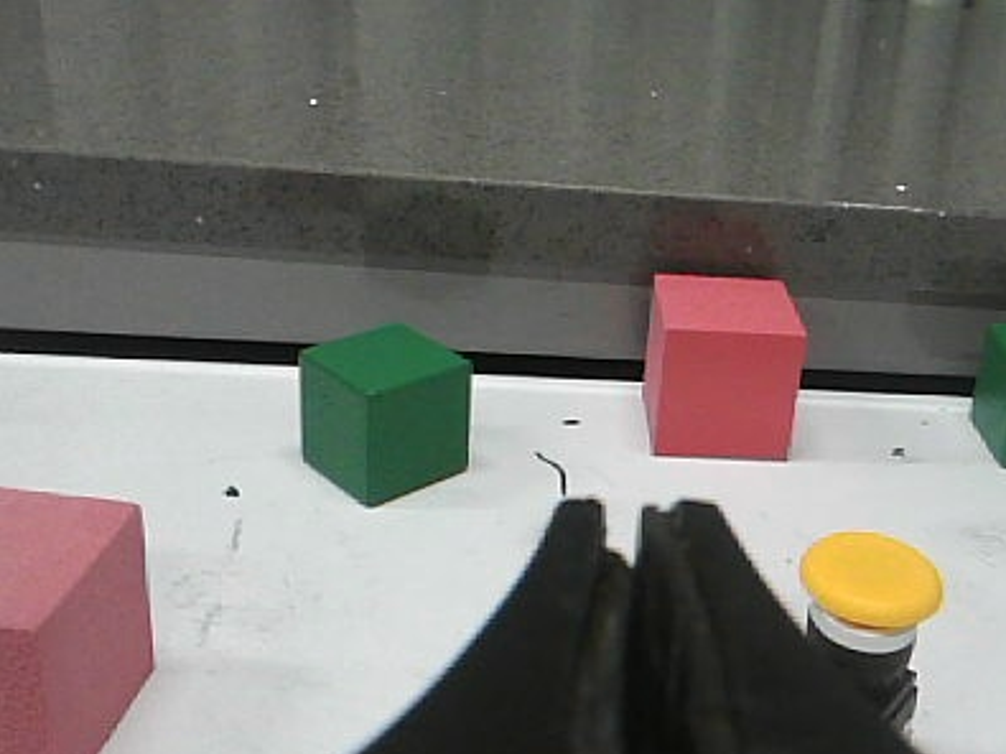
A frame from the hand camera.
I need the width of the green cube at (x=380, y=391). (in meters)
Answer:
0.065 m
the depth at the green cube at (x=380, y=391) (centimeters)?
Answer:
46.2 cm
